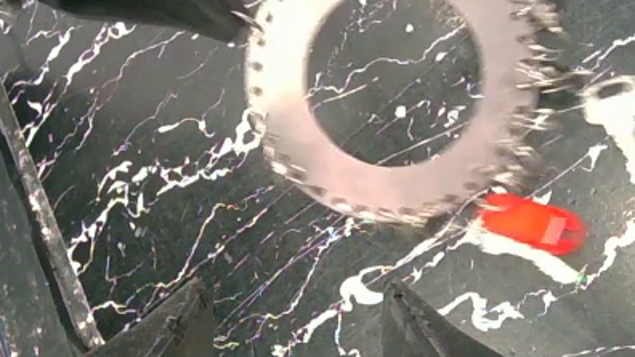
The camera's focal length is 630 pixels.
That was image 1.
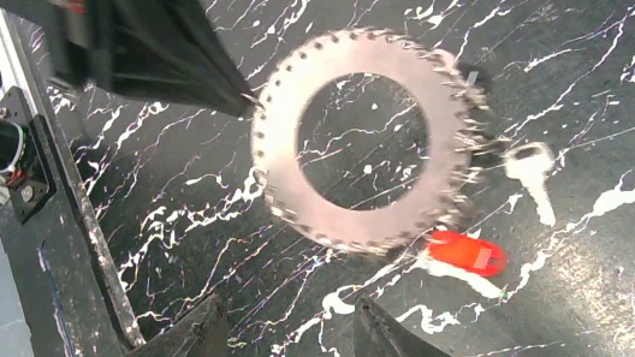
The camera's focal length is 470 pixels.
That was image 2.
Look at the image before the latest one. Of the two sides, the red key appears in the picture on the right.
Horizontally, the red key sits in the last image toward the right.
